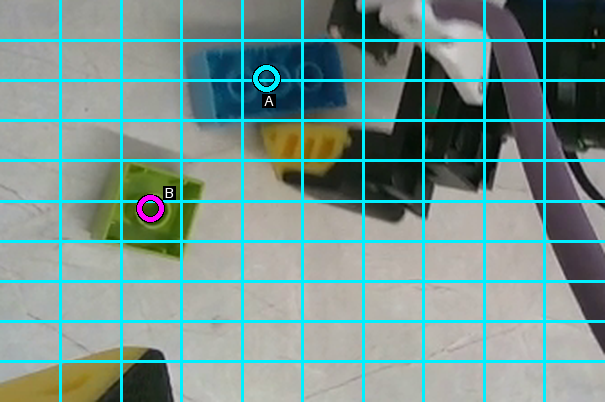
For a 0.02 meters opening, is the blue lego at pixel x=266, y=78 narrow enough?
Nope
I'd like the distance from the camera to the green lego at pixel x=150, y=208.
Approx. 0.271 meters
